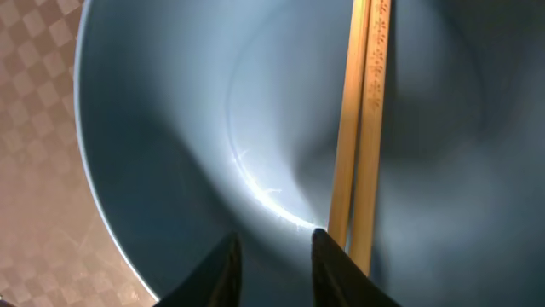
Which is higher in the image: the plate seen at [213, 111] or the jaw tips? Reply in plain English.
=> In the image, the plate seen at [213, 111] appears higher than the jaw tips.
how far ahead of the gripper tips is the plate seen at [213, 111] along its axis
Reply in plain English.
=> 6.1cm or so.
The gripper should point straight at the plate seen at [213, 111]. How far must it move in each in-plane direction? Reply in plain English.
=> 2.8cm to the left and 3.3cm up.
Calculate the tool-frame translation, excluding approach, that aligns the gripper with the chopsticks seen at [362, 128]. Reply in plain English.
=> Just 3.7cm to the right and 3.3cm up.
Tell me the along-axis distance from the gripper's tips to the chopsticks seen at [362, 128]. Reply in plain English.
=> Looks like 3.4cm.
